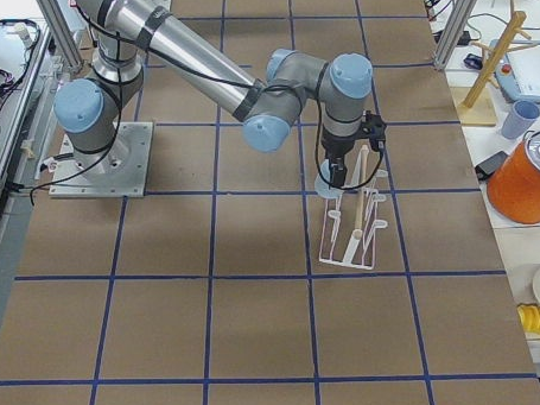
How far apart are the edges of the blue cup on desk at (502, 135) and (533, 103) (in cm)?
11.8
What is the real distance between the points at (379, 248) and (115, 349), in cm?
66.7
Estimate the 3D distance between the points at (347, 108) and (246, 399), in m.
0.63
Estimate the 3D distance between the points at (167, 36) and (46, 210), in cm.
66.2
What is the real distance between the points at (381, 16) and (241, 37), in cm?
50.1
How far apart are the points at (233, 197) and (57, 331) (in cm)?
53.0
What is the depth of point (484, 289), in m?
1.04
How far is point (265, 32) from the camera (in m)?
1.50
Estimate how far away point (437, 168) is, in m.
1.22
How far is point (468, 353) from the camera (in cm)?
96.8
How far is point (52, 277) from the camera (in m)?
1.06
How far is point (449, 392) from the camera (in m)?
0.93
